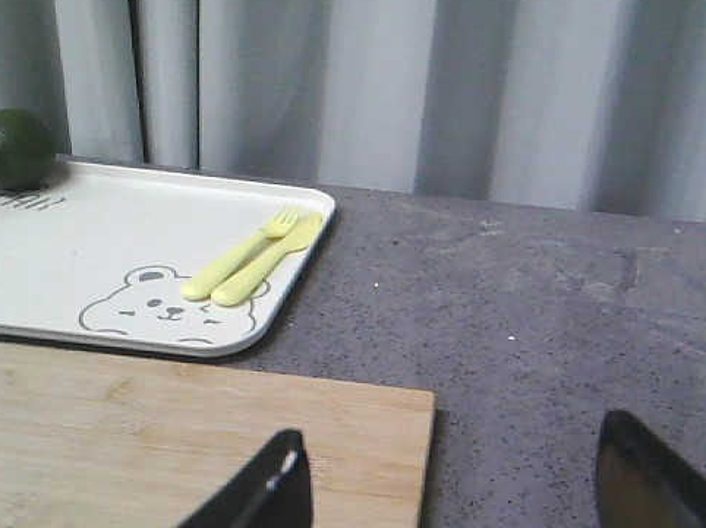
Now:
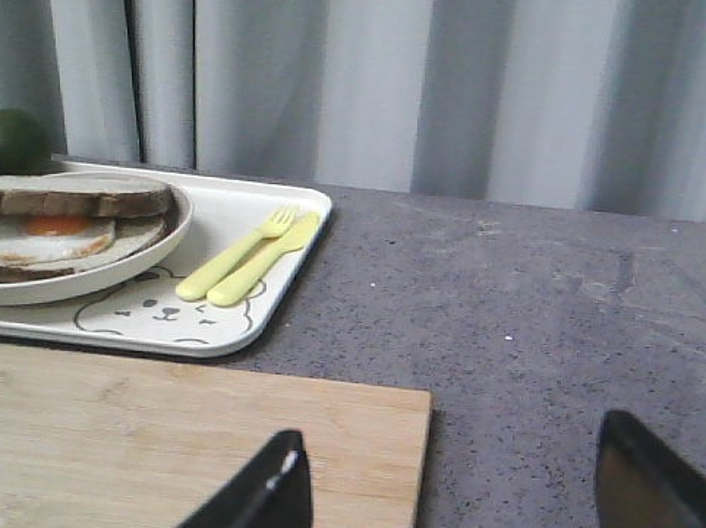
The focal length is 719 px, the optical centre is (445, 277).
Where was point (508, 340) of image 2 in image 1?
[511, 340]
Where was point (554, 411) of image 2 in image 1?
[557, 411]
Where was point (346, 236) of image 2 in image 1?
[349, 236]
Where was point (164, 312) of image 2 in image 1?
[169, 311]
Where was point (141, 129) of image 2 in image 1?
[144, 129]
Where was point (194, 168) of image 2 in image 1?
[197, 169]
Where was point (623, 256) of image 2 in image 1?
[625, 257]
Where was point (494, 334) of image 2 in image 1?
[497, 334]
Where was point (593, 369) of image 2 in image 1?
[596, 369]
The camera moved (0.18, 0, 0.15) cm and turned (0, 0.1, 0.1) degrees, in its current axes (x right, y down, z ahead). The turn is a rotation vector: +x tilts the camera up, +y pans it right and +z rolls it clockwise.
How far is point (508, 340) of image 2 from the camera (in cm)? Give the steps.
Match in image 1: (511, 340)
Lens distortion: small
Corrected for the turn = (511, 340) rotated by (0, -0.1, -0.1) degrees = (510, 340)
Shift in x = 510 − 508 = 2 px, too small to triangulate
Estimated depth ≈ 50.3 cm
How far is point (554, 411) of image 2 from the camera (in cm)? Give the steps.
Match in image 1: (557, 411)
Lens distortion: small
Corrected for the turn = (557, 411) rotated by (0, -0.1, -0.1) degrees = (556, 411)
Shift in x = 556 − 554 = 2 px, too small to triangulate
Estimated depth ≈ 43.7 cm
